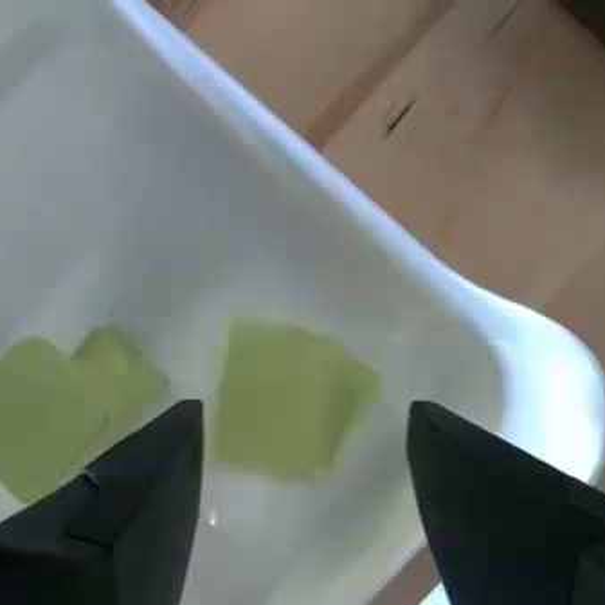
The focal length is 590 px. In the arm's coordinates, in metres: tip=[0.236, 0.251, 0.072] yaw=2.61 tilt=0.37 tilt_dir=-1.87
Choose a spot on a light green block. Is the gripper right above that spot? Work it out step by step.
Light green block: at (299, 388)
Where the gripper would land: (316, 399)
Offset right in the picture ≈ -0.005 m
Offset up in the picture ≈ 0.003 m
Picture right, in the arm's axes = (cos(yaw), sin(yaw)) = (cos(2.61), sin(2.61)) = (-0.862, 0.507)
Picture up, in the arm's axes = (-sin(yaw), cos(yaw)) = (-0.507, -0.862)
Move = offset right × picture right + offset up × picture up = -0.005 × (-0.862, 0.507) + 0.003 × (-0.507, -0.862) = (0.003, -0.005) m
Goal = tip + move = (0.236, 0.251) + (0.003, -0.005) = (0.239, 0.246) m
Length of the move = √(0.003² + (-0.005)²) = 0.006 m
Lined up (within 0.02 m)? 0.006 < 0.02, so yes
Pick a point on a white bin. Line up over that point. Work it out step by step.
White bin: at (47, 186)
Where the gripper would land: (316, 399)
Offset right in the picture ≈ -0.089 m
Offset up in the picture ≈ 0.068 m
Picture right, in the arm's axes = (cos(yaw), sin(yaw)) = (cos(2.61), sin(2.61)) = (-0.862, 0.507)
Picture up, in the arm's axes = (-sin(yaw), cos(yaw)) = (-0.507, -0.862)
Move = offset right × picture right + offset up × picture up = -0.089 × (-0.862, 0.507) + 0.068 × (-0.507, -0.862) = (0.042, -0.104) m
Goal = tip + move = (0.236, 0.251) + (0.042, -0.104) = (0.278, 0.147) m
Length of the move = √(0.042² + (-0.104)²) = 0.112 m
Lined up before moving (within 0.02 m)? 0.112 ≥ 0.02, so no
